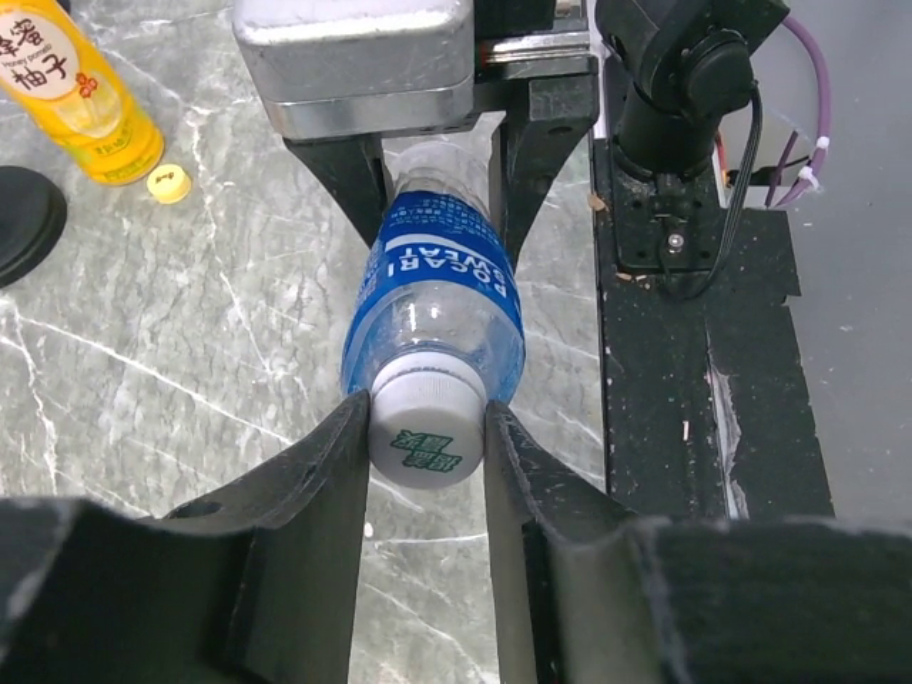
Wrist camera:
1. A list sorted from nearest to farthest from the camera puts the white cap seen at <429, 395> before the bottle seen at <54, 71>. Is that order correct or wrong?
correct
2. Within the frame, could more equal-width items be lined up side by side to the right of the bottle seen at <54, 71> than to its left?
yes
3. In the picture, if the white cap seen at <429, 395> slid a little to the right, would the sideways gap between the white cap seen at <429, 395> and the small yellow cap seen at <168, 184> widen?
yes
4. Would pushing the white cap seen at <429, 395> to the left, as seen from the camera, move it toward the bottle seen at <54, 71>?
yes
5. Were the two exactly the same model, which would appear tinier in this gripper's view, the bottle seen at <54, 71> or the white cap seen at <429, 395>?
the bottle
